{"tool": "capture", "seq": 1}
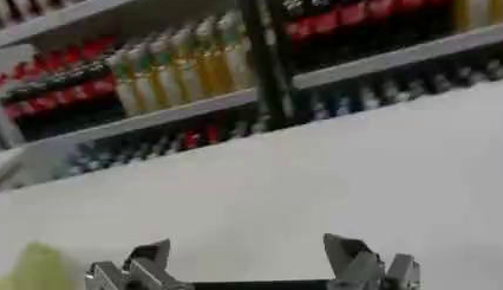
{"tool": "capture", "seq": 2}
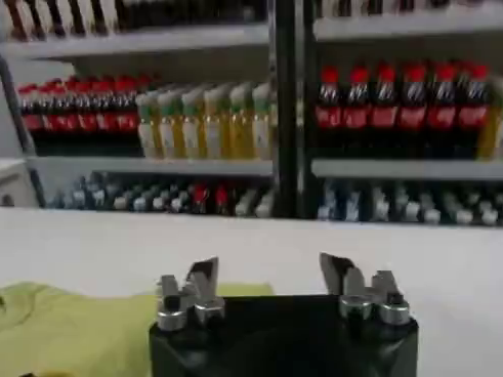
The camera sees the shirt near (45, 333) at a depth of 0.29m.
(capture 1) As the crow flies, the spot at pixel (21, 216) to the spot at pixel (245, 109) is 0.82m.
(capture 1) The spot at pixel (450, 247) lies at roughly 0.33m from the camera.
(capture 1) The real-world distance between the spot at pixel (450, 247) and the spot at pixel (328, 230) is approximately 0.11m.
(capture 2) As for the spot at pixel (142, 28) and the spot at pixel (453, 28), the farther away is the spot at pixel (142, 28).
